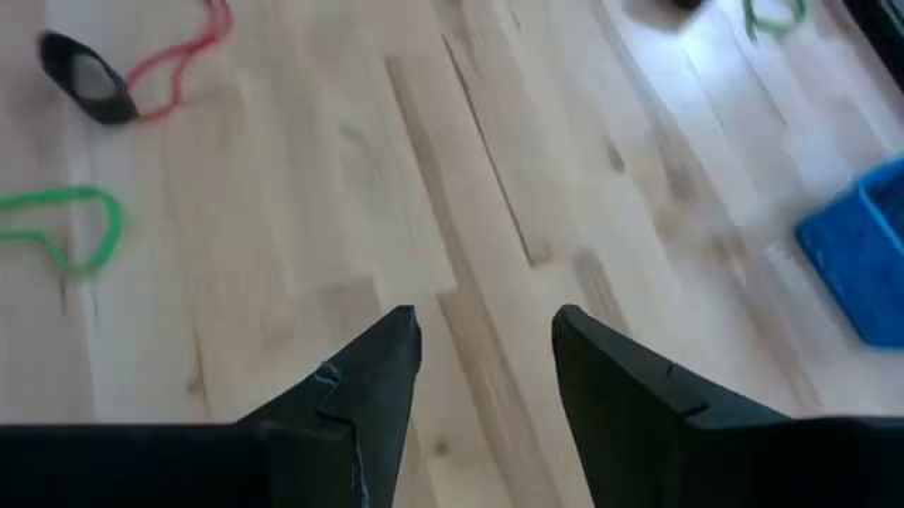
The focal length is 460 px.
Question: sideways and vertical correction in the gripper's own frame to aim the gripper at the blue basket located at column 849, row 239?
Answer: The gripper should go 22.2 centimeters to the right and 3.2 centimeters down.

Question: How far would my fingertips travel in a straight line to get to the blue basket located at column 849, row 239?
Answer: That's about 27.3 centimeters.

